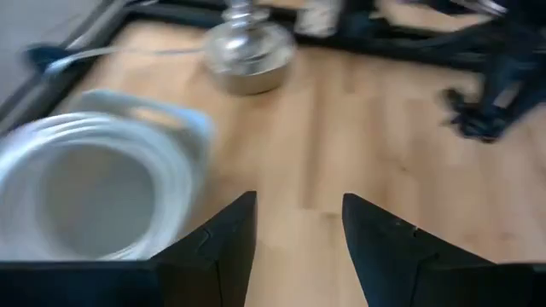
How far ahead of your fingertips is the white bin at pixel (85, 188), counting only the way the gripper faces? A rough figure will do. It's 15 cm.
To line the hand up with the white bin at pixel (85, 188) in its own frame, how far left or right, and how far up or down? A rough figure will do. You'd move 20 cm to the left and 7 cm down.
